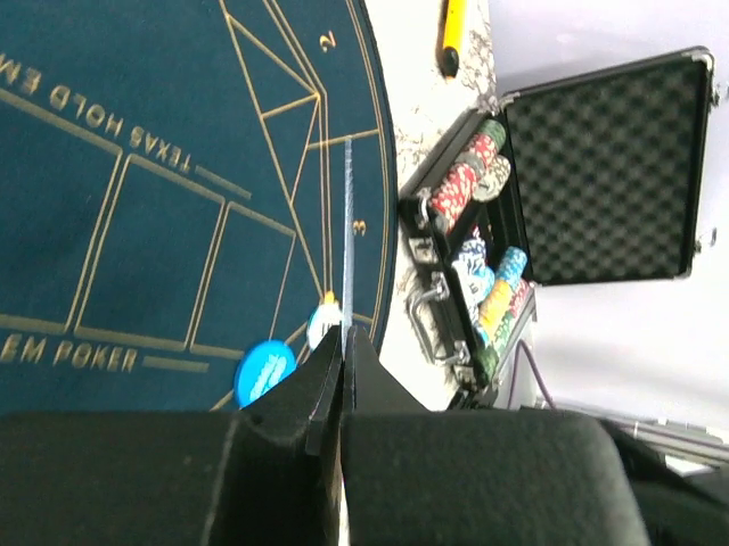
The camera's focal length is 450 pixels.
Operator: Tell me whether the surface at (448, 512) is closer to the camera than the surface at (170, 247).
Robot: yes
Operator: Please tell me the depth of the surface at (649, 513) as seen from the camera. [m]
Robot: 0.22 m
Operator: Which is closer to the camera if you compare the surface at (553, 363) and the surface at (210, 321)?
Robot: the surface at (210, 321)
